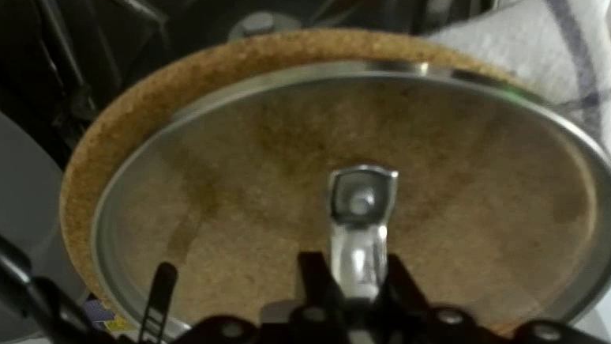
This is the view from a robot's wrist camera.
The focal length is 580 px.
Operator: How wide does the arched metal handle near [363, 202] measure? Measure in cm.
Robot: 1.5 centimeters
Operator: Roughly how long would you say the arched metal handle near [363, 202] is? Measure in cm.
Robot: 3.6 centimeters
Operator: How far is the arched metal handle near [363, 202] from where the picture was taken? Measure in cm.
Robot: 15.1 centimeters
